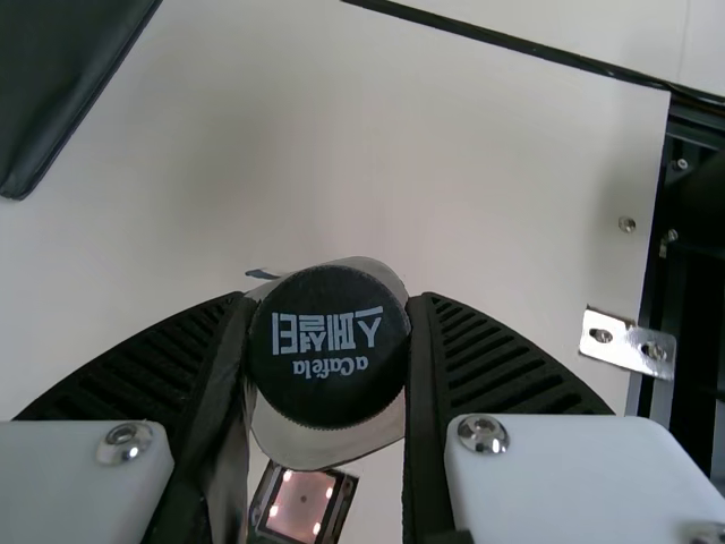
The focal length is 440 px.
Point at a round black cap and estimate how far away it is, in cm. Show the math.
Pixel: (329, 333)
Opposite edges: (322, 428), (334, 265)
Size in pixels = sqrt((334 - 322)**2 + (428 - 265)**2) = 163 px
True size ~ 3.9 cm
Depth = focal length * true size / size in pixels = 440 * 3.9 / 163 = 10.5 cm
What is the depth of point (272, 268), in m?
0.329
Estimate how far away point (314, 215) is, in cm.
34.4
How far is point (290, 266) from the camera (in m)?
0.330
